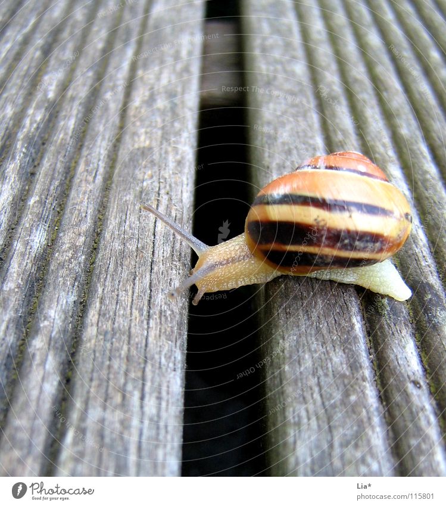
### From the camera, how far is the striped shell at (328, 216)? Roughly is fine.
approx. 9 cm

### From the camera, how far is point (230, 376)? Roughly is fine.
approx. 9 cm

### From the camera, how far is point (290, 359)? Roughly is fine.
approx. 8 cm

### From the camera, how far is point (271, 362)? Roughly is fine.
approx. 8 cm

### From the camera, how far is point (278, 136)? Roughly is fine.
approx. 10 cm

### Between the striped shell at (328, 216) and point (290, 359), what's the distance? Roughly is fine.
approx. 2 cm

